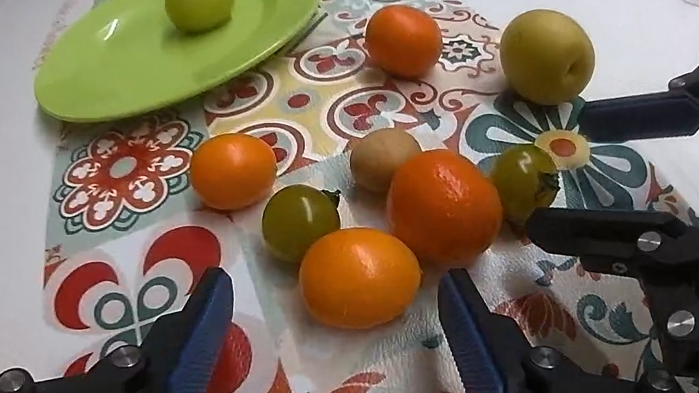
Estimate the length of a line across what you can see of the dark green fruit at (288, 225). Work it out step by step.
True size ~ 2.9 cm
Endpoints: (266, 244), (330, 192)
Size in pixels = sqrt((330 - 266)**2 + (244 - 192)**2) = 82 px
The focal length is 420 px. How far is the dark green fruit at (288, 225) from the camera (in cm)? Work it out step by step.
Depth = focal length * true size / size in pixels = 420 * 2.9 / 82 = 14.9 cm
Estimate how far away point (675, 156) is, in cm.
16.4
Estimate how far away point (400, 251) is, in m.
0.125
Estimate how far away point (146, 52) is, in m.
0.267
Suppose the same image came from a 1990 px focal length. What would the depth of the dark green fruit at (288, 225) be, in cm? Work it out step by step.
Depth = focal length * true size / size in pixels = 1990 * 2.9 / 82 = 70.4 cm
